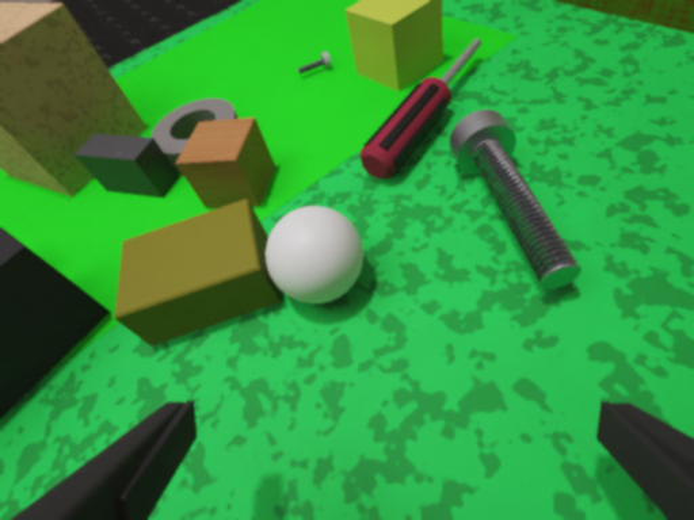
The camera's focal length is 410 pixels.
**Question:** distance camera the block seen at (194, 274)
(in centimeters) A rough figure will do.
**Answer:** 18

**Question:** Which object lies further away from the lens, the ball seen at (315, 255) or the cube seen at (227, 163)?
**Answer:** cube

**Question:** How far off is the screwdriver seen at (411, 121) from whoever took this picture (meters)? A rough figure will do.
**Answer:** 0.23

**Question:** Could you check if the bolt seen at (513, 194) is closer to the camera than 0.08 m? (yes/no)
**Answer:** No

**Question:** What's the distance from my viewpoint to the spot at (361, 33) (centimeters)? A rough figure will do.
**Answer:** 27

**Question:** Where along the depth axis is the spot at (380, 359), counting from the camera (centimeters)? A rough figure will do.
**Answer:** 17

